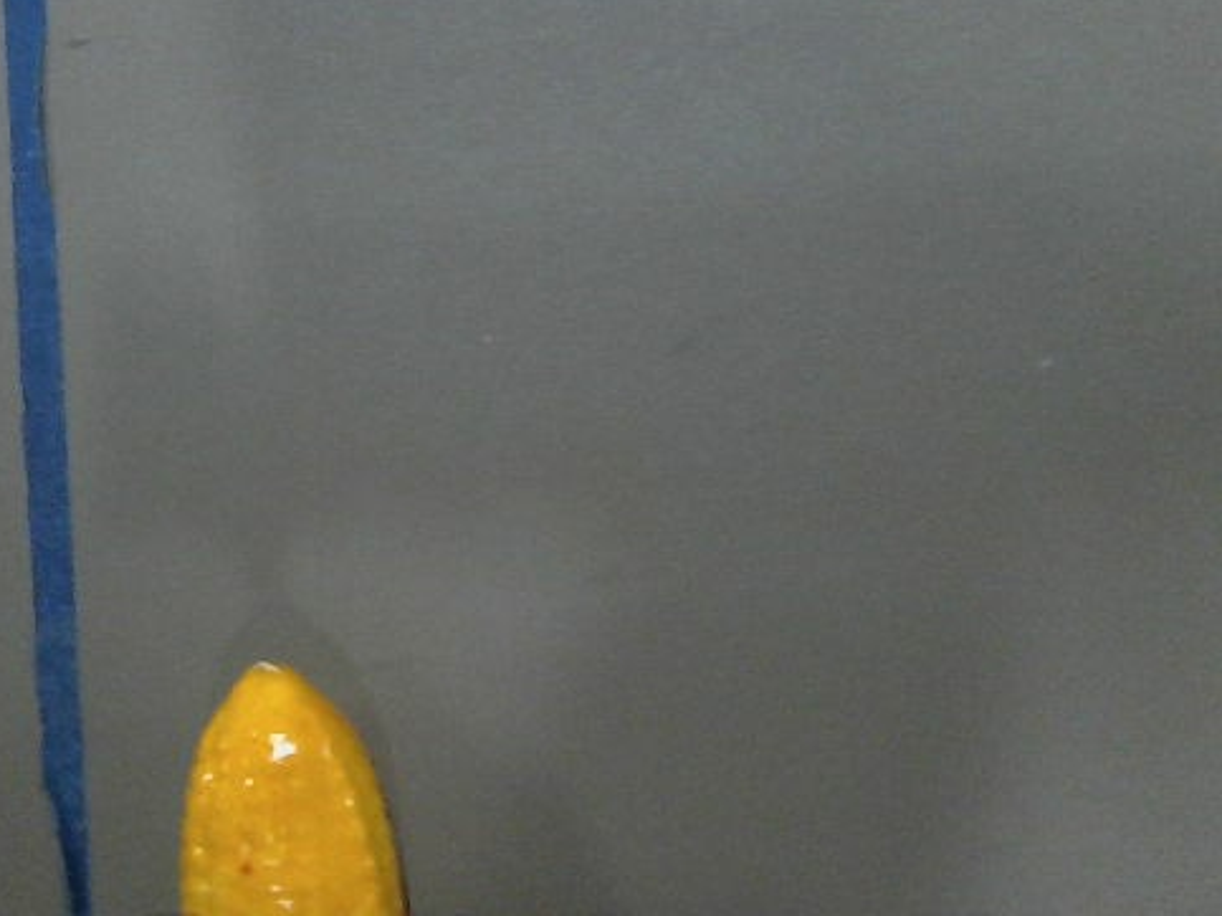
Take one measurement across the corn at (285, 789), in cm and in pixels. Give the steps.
Physical span ≈ 3.4 cm
Opposite edges: (188, 789), (378, 789)
Apparent span = 378 − 188 = 190 px
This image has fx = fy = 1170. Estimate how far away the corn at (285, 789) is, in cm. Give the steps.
Distance = focal length × physical span / apparent span = 1170 × 3.4 / 190 = 20.9 cm
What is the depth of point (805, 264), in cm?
22.5
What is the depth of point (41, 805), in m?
0.243
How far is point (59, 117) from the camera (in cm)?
24.6
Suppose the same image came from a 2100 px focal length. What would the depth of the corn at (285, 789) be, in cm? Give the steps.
Distance = focal length × physical span / apparent span = 2100 × 3.4 / 190 = 37.6 cm
